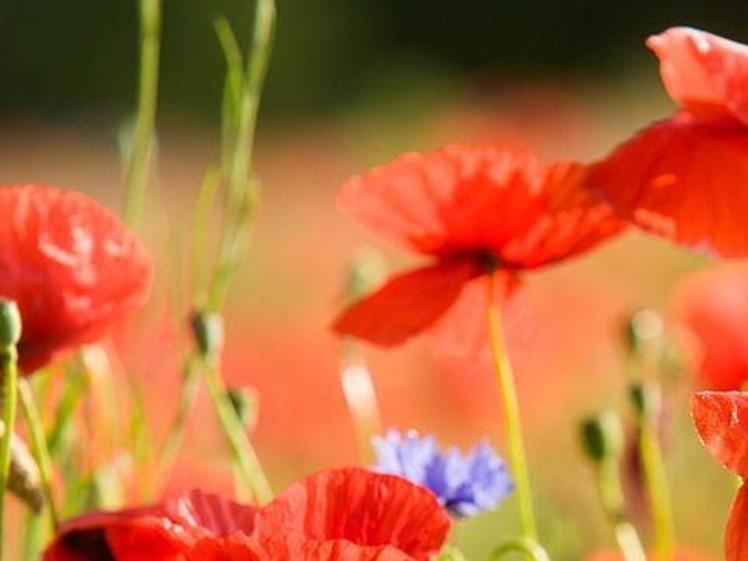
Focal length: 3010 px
the depth at the blue cornflower?

0.642 m.

Distance of the surface at 523,229 from the lens?

0.615 m.

How far into the scene is the surface at 36,275, counting from the camera?

0.607 m.

How far back from the lens is the surface at 523,199?

0.610 m.

Using depth, how far is the blue cornflower located at 447,471 from the surface at 523,199?

0.065 m.

Quick check: how far is the surface at 36,275 from the surface at 523,229?

0.099 m.

